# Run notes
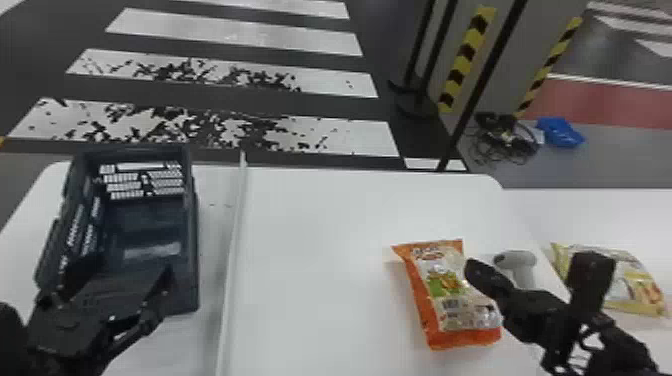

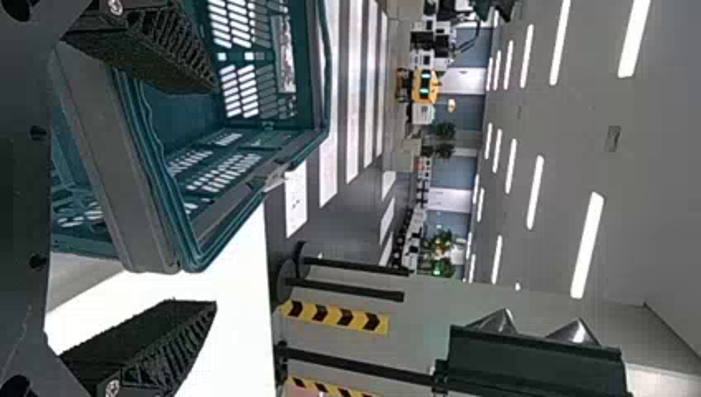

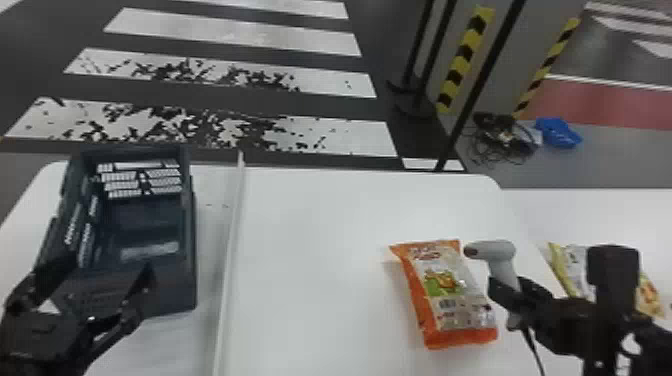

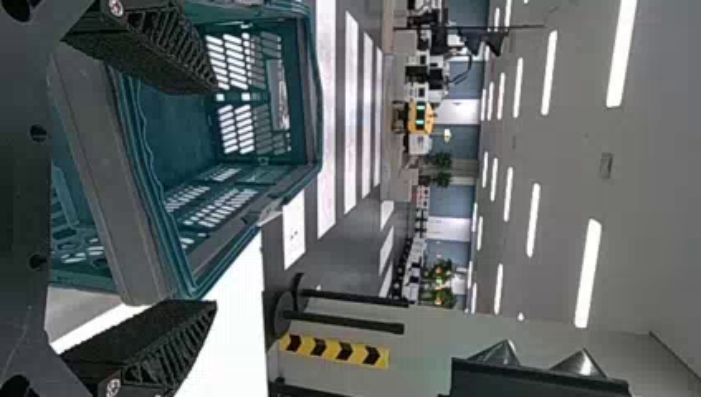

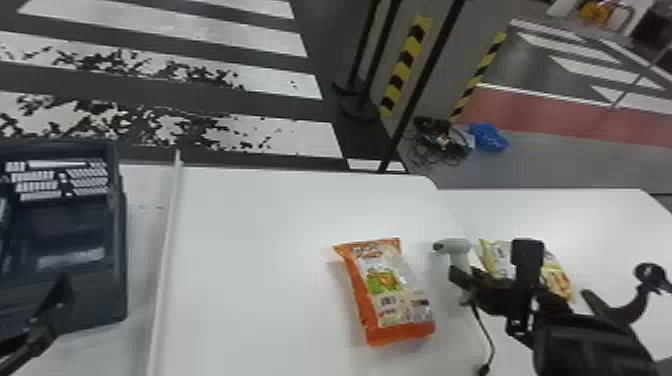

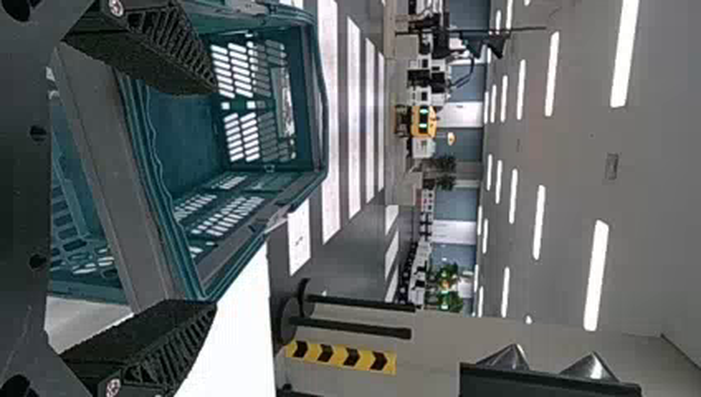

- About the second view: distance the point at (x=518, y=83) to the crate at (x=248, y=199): 9.1 m.
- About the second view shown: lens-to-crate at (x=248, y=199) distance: 0.3 m.
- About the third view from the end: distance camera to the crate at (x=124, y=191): 0.2 m.
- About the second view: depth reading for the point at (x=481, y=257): 10.3 m.
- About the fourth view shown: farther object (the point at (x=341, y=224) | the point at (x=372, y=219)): The point at (x=372, y=219).
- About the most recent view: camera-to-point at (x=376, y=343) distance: 2.6 m.
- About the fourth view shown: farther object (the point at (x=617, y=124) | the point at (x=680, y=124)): The point at (x=617, y=124).
